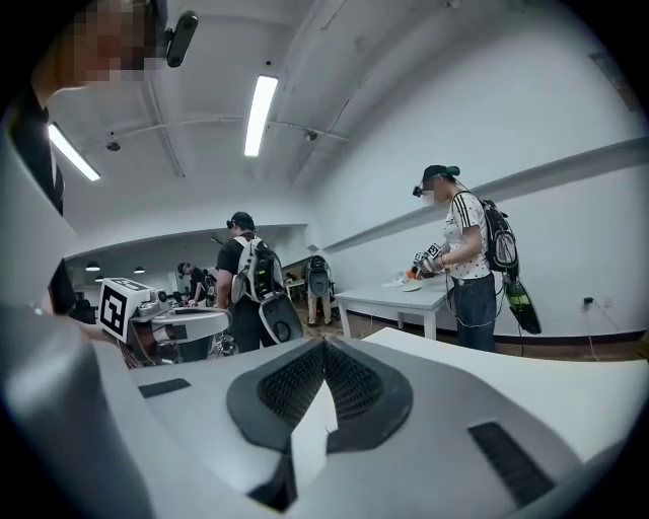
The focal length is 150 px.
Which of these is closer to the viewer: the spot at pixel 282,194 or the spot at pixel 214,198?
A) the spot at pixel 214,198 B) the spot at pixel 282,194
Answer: A) the spot at pixel 214,198
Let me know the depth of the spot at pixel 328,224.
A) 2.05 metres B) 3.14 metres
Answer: B) 3.14 metres
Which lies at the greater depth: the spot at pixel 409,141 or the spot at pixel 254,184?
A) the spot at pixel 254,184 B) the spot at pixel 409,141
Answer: A) the spot at pixel 254,184
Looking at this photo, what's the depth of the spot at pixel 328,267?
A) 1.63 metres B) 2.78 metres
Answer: B) 2.78 metres
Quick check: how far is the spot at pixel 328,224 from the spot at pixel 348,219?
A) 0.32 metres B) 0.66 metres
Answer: B) 0.66 metres
